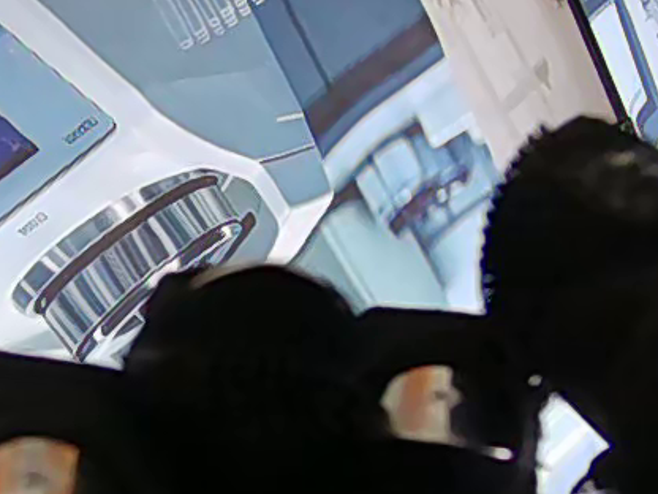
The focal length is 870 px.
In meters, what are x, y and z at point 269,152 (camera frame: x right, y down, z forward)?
(-0.076, -0.110, 1.060)

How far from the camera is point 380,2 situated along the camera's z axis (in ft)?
4.244

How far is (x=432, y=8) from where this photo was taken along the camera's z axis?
136.1 cm

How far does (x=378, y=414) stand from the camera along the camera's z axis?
0.292 ft

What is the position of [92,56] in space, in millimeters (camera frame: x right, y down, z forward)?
(-237, -190, 860)

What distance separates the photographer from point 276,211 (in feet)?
3.383

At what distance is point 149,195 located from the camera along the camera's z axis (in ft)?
2.814

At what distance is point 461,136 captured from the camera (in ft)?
4.516

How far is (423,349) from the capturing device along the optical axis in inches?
3.71

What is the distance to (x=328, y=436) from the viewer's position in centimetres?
8.6

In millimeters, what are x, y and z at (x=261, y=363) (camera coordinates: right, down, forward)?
(-7, 12, 87)

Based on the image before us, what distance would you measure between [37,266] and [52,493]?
2.240ft

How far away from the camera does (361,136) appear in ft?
4.081

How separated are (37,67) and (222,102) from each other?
10.49 inches
